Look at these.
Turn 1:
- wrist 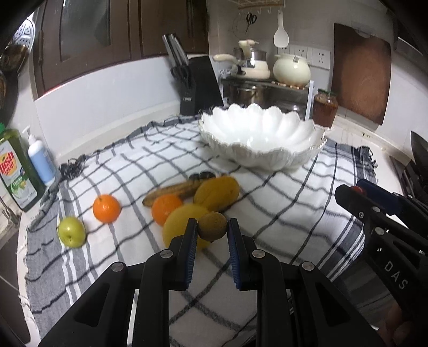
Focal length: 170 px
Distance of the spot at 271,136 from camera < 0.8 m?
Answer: yes
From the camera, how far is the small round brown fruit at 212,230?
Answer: 0.112 m
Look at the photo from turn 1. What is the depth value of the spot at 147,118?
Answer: 0.527 m
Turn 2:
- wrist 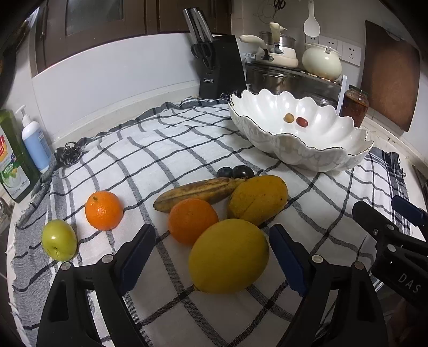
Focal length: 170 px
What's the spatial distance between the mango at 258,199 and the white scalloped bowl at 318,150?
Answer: 0.097 m
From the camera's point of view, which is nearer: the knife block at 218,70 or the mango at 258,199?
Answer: the mango
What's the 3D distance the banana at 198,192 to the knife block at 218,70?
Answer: 0.426 m
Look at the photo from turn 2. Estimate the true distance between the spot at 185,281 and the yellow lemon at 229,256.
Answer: 0.061 m
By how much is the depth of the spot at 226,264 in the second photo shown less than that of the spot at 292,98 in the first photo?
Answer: 0.551 m
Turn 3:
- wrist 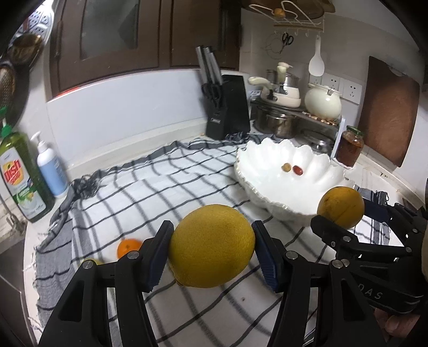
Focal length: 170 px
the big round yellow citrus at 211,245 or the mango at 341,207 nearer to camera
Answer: the big round yellow citrus
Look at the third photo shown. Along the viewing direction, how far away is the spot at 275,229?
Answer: 0.269 m
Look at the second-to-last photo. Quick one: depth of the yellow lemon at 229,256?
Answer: 0.095 m
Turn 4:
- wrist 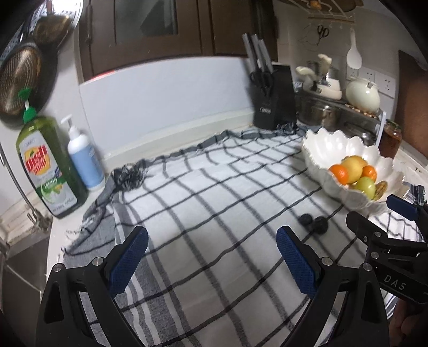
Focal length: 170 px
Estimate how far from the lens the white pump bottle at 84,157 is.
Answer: 0.272 m
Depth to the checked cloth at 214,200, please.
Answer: 0.279 m
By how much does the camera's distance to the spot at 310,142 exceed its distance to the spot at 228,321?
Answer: 0.199 m
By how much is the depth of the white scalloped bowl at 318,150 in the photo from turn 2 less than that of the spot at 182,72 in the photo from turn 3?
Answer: 0.284 m
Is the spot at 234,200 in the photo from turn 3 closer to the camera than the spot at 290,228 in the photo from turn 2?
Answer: no
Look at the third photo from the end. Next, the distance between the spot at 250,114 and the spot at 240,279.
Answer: 0.316 m
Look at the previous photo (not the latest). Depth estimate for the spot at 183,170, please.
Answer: 0.411 m
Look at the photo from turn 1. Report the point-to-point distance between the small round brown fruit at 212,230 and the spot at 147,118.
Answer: 0.542 m
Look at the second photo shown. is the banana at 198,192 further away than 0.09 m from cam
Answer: yes
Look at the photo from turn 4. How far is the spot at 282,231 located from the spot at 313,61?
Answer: 0.686 m
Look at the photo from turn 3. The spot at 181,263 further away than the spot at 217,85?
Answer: no
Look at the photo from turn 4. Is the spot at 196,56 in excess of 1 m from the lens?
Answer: no
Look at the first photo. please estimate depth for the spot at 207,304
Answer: 0.136 m
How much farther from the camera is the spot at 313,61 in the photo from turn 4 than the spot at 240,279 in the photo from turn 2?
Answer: 0.328 m
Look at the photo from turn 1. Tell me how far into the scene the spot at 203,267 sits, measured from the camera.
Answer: 0.171 m
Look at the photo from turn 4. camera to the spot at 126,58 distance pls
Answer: 0.309 m
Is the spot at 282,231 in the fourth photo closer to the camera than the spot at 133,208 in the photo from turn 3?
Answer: yes
